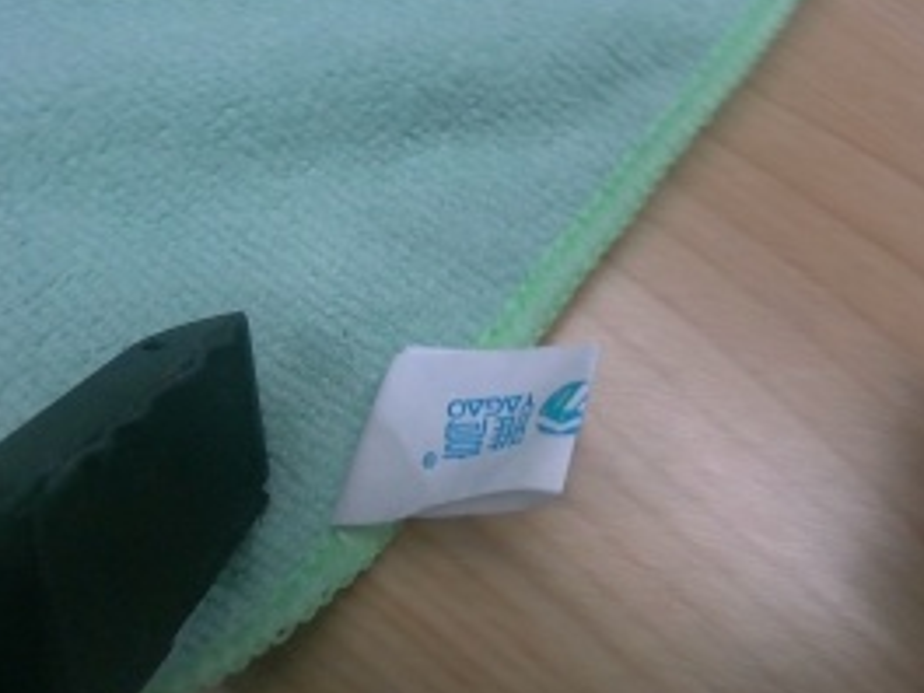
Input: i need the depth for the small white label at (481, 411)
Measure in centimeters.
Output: 9.8 cm.
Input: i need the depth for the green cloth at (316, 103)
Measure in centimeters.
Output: 11.6 cm.
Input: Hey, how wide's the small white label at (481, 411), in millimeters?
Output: 27 mm.
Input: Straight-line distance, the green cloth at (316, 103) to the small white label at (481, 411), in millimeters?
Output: 55 mm.
